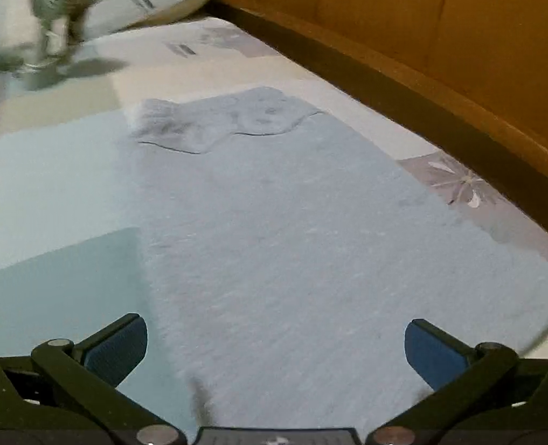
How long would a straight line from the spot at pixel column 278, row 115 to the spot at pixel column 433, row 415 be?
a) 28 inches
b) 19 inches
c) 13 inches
c
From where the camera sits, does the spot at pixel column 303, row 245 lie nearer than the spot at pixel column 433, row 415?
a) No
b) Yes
a
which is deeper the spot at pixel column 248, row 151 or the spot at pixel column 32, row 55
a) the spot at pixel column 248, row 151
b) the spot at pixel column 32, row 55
b
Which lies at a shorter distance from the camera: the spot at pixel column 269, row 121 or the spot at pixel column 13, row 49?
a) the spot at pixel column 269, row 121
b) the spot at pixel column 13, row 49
a
